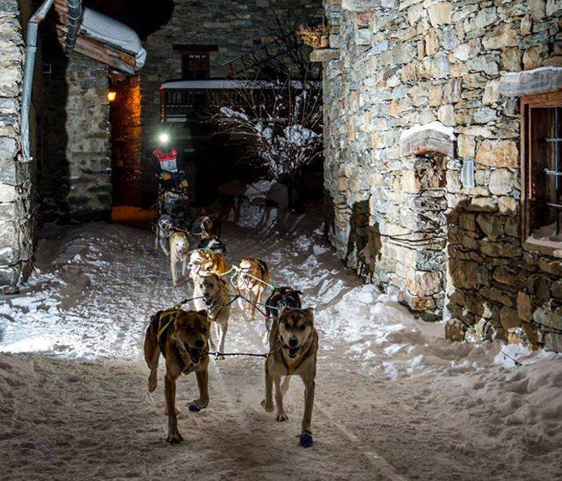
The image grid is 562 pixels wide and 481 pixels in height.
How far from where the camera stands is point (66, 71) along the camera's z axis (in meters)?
16.9

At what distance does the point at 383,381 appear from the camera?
742cm

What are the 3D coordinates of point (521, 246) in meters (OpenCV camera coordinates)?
(2.46, 0.06, 7.21)

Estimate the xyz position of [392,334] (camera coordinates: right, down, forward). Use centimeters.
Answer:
(140, 119, 892)

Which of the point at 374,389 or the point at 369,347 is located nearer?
the point at 374,389

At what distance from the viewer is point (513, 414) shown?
19.5 ft

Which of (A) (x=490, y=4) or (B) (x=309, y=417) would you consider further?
(A) (x=490, y=4)

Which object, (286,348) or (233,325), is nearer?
(286,348)

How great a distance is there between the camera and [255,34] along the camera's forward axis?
1080 inches

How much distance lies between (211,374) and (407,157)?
422cm

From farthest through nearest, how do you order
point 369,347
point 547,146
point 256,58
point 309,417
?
point 256,58 → point 369,347 → point 547,146 → point 309,417

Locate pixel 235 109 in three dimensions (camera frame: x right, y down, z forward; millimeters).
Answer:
(-1551, -4436, 23984)

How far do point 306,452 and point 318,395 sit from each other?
1471 mm

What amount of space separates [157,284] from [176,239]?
89cm

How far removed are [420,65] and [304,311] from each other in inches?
188

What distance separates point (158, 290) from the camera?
12.3m

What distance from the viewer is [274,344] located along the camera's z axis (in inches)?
240

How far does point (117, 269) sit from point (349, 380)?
7.52 meters

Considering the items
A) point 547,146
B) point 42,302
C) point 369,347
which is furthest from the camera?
point 42,302

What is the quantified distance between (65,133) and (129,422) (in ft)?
40.2

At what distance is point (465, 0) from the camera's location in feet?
26.2

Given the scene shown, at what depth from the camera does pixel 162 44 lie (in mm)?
26906

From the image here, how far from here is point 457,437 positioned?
5.80 m
